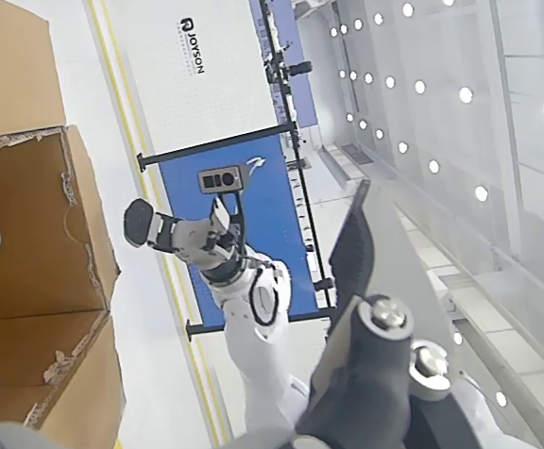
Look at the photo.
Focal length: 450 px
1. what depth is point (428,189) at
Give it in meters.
approximately 7.701 meters
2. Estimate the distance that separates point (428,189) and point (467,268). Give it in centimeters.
approximately 127.7 centimeters
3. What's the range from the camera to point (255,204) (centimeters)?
approximately 336.8 centimeters
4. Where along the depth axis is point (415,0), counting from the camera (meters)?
approximately 6.793 meters
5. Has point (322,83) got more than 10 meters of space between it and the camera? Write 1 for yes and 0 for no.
0
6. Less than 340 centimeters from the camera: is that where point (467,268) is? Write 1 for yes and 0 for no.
0
